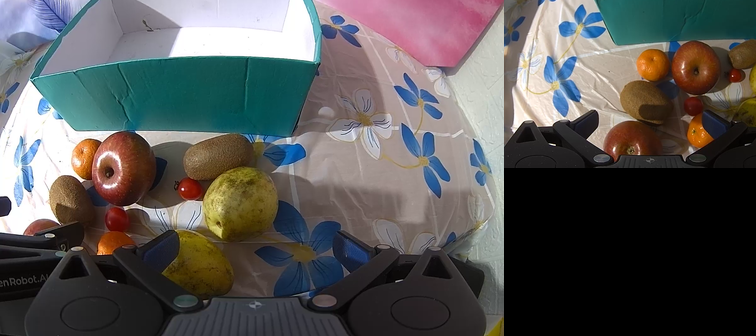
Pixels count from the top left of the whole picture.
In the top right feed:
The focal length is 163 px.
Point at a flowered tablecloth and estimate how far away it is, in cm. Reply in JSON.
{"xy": [541, 63], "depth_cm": 25.8}
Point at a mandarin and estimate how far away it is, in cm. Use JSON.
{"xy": [652, 65], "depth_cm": 20.8}
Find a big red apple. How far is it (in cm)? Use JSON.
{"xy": [696, 66], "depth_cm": 18.6}
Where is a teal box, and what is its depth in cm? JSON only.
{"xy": [693, 19], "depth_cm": 19.9}
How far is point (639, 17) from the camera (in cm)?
19.4
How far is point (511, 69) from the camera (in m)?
0.259
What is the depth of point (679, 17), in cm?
19.5
